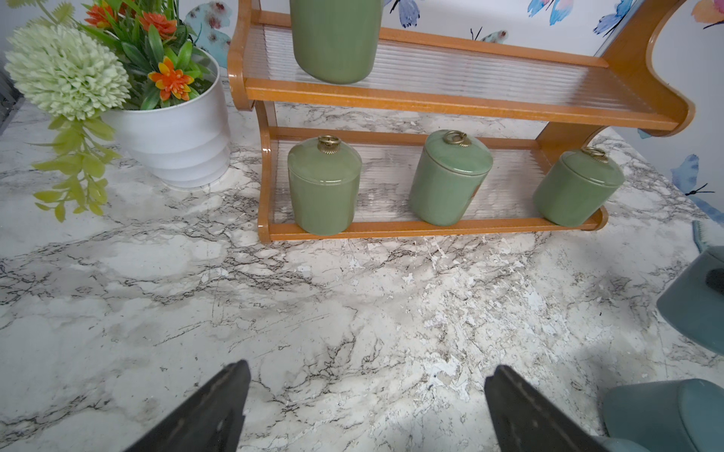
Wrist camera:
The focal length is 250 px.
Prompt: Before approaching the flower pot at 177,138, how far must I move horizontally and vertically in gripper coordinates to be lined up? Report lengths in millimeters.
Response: 193 millimeters to the left, 49 millimeters up

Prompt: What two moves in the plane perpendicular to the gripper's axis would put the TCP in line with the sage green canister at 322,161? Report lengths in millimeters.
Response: 41 millimeters to the left, 33 millimeters up

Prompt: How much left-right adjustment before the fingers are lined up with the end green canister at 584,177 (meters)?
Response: 0.266 meters to the right

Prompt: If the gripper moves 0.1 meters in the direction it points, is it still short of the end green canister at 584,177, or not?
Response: yes

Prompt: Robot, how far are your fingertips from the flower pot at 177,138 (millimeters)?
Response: approx. 289 millimeters

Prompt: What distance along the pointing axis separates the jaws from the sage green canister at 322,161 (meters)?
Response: approx. 0.184 meters

